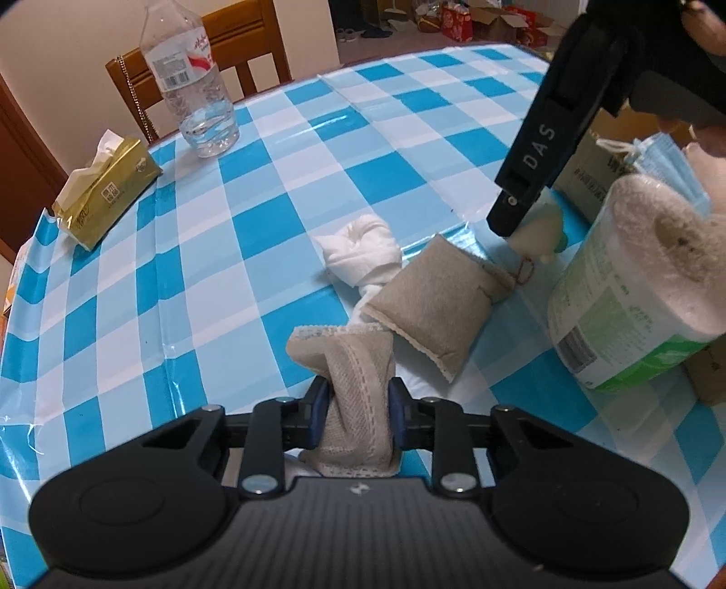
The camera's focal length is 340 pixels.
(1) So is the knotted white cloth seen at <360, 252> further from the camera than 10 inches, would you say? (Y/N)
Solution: N
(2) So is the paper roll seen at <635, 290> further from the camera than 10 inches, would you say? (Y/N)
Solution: N
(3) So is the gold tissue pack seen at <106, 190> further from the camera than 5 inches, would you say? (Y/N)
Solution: Y
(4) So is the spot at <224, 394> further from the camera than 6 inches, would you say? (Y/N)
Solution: Y
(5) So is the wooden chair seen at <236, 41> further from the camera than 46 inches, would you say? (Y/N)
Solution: N
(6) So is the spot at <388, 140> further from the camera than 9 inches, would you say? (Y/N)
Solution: Y
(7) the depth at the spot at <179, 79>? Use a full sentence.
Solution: The spot at <179, 79> lies at roughly 9.2 inches from the camera.
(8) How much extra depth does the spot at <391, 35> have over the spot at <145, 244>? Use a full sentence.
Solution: The offset in depth of the spot at <391, 35> relative to the spot at <145, 244> is 81.3 inches.
